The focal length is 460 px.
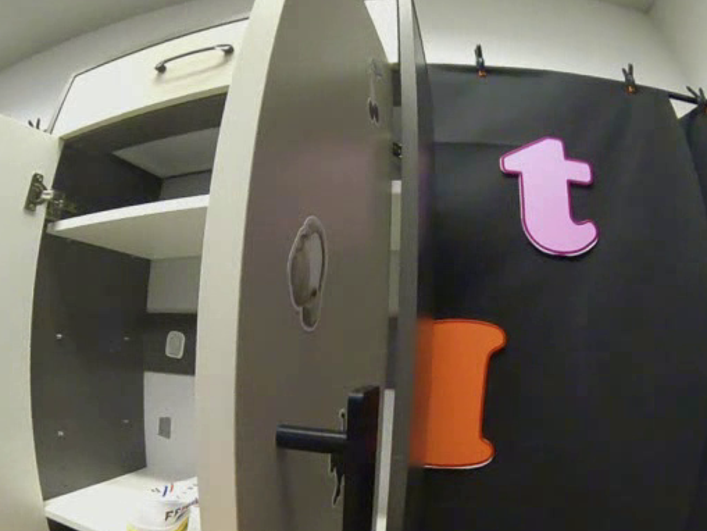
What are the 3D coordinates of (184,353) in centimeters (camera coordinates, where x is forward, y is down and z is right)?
(67.7, 15.6, -27.9)

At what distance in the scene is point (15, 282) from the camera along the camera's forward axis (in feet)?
1.54

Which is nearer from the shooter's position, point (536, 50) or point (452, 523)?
point (452, 523)

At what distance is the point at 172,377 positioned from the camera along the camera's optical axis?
0.67 meters

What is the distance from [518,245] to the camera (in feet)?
2.58

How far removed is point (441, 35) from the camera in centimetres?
109.5

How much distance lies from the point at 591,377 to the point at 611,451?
16.3cm

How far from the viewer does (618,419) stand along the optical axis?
654mm

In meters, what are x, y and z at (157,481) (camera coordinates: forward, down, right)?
(0.592, 0.386, -0.326)

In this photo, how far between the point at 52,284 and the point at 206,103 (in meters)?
0.35

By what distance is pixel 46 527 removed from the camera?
1.386 feet

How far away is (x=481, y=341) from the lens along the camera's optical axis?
2.453 ft

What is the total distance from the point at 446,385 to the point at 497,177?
1.526 feet

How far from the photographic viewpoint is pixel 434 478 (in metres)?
0.70

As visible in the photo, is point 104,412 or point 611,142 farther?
point 611,142

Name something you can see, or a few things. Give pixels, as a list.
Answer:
- black handle (350, 494)
- shoes (160, 515)

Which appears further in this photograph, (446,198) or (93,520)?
(446,198)

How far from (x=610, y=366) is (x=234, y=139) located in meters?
0.77
